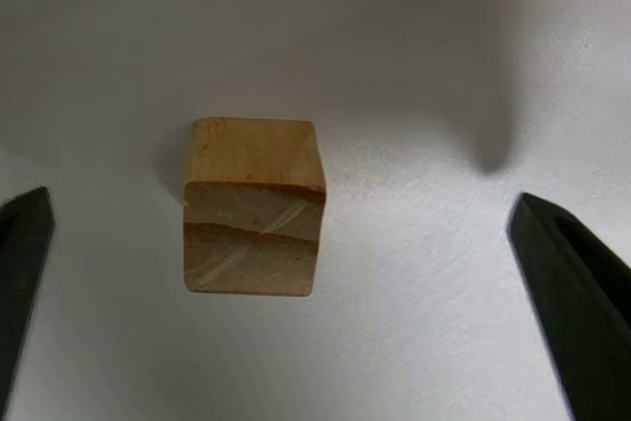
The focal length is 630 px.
In the real world, how wide is the small tan wooden cube @ (256, 190)?
Just about 2.3 centimetres.
How long do you think the small tan wooden cube @ (256, 190) is?
Maybe 3.3 centimetres.
